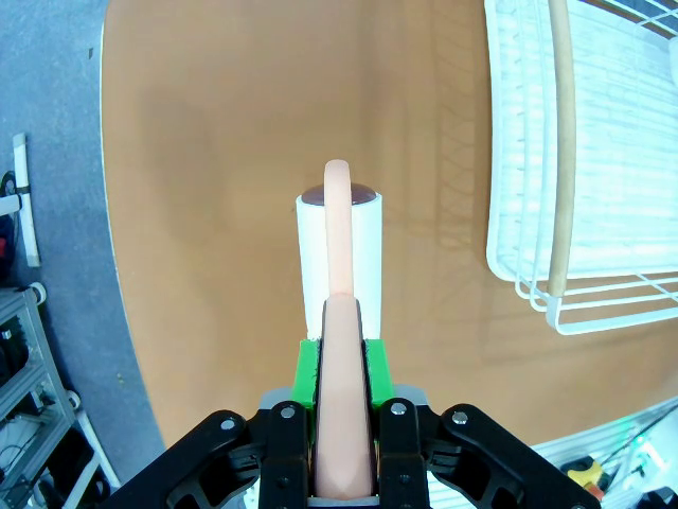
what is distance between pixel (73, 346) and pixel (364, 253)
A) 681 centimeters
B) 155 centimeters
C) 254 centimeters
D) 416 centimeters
B) 155 centimeters
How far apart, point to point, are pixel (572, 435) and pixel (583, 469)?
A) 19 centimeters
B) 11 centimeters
A) 19 centimeters
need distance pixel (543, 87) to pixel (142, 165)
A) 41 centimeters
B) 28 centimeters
A) 41 centimeters
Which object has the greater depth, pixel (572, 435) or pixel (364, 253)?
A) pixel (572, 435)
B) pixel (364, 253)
A) pixel (572, 435)
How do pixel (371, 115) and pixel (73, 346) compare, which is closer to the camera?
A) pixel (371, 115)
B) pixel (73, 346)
A) pixel (371, 115)
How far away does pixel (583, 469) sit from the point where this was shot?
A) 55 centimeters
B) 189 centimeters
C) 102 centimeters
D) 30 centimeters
A) 55 centimeters
